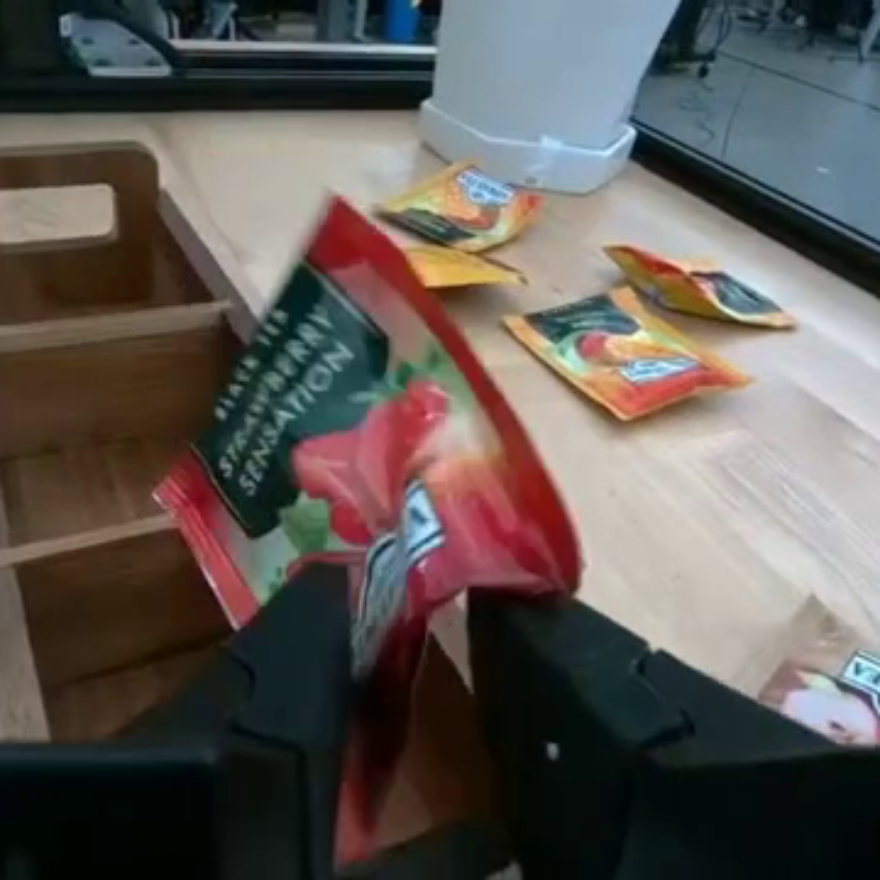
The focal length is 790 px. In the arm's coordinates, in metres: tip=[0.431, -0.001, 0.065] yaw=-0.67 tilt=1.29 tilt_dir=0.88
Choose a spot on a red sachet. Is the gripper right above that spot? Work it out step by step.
Red sachet: at (365, 477)
Going straight down, the gripper lands at: (408, 578)
Error right in the picture ≈ -0.007 m
Error up in the picture ≈ 0.006 m
Picture right, in the arm's axes = (cos(yaw), sin(yaw)) = (cos(-0.67), sin(-0.67)) = (0.784, -0.621)
Picture up, in the arm's axes = (-sin(yaw), cos(yaw)) = (0.621, 0.784)
Move = error right × picture right + error up × picture up = -0.007 × (0.784, -0.621) + 0.006 × (0.621, 0.784) = (-0.002, 0.009) m
Target = tip + move = (0.431, -0.001) + (-0.002, 0.009) = (0.429, 0.008) m
Distance to move = √((-0.002)² + 0.009²) = 0.009 m
Lined up (within 0.02 m)? 0.009 < 0.02, so yes
